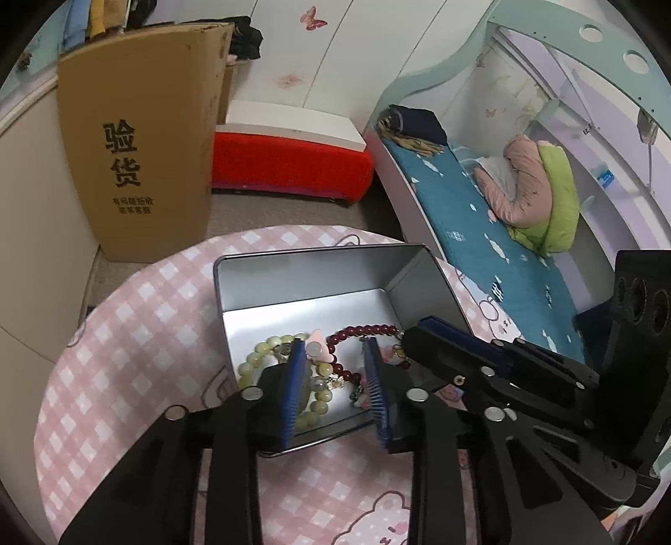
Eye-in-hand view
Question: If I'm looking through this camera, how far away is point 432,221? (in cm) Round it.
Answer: 90 centimetres

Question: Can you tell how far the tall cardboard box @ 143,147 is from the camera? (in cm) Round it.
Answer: 47 centimetres

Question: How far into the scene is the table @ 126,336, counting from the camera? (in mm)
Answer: 134 millimetres

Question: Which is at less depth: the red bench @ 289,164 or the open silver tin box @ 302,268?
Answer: The open silver tin box

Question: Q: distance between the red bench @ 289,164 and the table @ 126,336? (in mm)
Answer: 1078 millimetres

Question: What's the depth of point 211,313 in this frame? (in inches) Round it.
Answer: 7 inches

